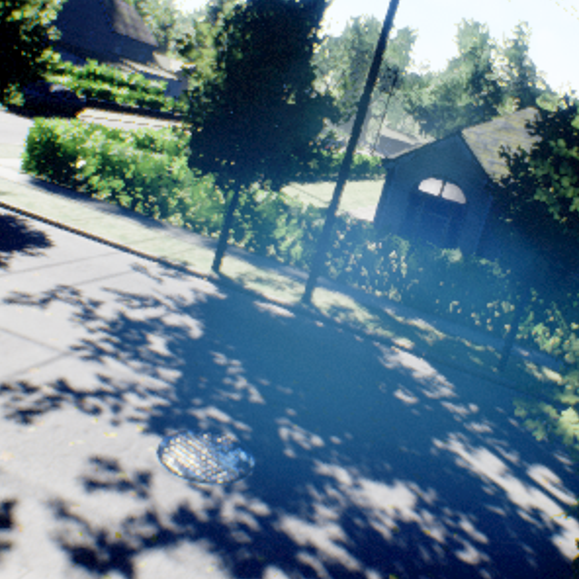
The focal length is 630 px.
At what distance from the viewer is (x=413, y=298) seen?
18.2m

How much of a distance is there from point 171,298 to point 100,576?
749 cm

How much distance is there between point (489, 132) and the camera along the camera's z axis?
2723 cm

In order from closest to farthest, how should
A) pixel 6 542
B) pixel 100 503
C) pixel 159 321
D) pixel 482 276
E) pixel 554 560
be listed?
pixel 6 542, pixel 100 503, pixel 554 560, pixel 159 321, pixel 482 276

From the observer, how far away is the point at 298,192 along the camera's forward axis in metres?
34.3

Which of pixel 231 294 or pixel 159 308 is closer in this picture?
pixel 159 308

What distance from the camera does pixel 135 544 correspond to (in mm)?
6627

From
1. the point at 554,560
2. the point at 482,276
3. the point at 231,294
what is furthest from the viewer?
the point at 482,276

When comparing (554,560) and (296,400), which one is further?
(296,400)

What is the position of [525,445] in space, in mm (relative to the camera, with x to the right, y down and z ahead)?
(4034, 2609, 10634)

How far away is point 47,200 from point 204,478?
40.1ft

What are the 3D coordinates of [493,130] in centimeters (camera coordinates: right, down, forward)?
(952, -739, 2732)

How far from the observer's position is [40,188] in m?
18.9

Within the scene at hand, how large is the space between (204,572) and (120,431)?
2.43 meters

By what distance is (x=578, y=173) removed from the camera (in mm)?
11539

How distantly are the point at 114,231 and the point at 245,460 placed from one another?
9709 millimetres

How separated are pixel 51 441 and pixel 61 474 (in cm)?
62

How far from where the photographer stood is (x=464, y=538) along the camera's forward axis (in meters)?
7.78

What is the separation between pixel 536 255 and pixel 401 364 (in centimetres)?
351

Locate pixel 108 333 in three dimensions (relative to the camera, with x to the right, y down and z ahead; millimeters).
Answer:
(-2778, 603, 10973)

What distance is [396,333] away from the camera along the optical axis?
47.2 ft

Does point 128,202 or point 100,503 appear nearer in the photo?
point 100,503

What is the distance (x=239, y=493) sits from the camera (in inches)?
302
